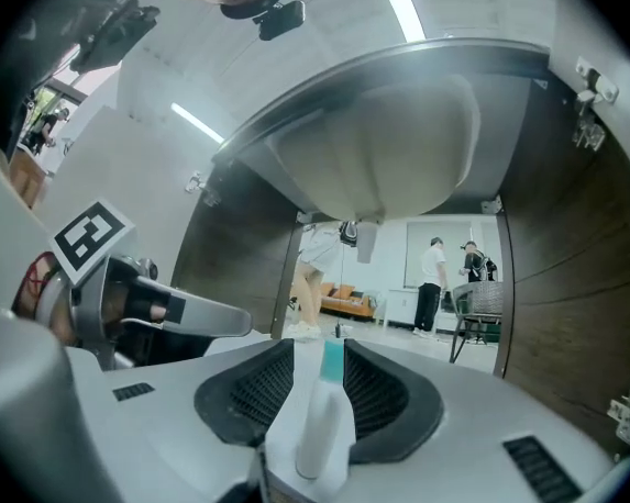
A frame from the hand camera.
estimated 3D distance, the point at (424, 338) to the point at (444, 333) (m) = 1.12
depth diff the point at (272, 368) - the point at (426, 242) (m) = -3.35
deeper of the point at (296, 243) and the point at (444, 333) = point at (444, 333)
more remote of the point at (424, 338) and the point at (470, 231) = point at (470, 231)
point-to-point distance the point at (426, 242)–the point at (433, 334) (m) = 2.07
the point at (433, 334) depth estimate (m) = 2.31
